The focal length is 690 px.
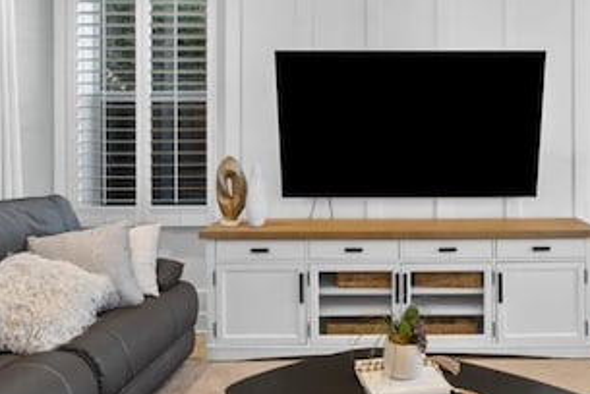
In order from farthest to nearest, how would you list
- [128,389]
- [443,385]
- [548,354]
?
[548,354] → [128,389] → [443,385]

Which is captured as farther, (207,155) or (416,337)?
(207,155)

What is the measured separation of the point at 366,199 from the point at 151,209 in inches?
55.1

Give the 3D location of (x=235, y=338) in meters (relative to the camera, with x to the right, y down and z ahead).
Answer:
(-0.33, 0.81, 4.18)

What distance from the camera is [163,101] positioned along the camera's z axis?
4.64m

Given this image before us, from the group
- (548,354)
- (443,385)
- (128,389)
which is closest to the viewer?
(443,385)

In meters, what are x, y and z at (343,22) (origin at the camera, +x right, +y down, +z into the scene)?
(0.32, -1.14, 4.41)

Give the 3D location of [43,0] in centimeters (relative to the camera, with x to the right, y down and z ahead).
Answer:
(-159, -127, 461)

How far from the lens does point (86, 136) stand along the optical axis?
4.75m

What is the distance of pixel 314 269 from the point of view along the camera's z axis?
4087 mm

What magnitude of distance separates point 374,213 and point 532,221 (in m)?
1.03

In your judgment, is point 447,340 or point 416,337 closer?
point 416,337

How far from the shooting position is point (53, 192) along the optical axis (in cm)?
480

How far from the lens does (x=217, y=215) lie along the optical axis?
183 inches

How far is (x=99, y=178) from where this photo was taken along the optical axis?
4.76 metres

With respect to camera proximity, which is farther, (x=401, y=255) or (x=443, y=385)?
(x=401, y=255)

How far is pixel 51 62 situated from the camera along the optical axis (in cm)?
472

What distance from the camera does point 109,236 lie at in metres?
3.48

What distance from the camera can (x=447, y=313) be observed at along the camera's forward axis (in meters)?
4.03

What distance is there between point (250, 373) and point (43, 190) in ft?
6.07

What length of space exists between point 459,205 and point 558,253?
75 cm

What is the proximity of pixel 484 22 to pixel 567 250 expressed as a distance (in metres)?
1.56

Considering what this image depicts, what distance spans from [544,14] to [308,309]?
2398mm
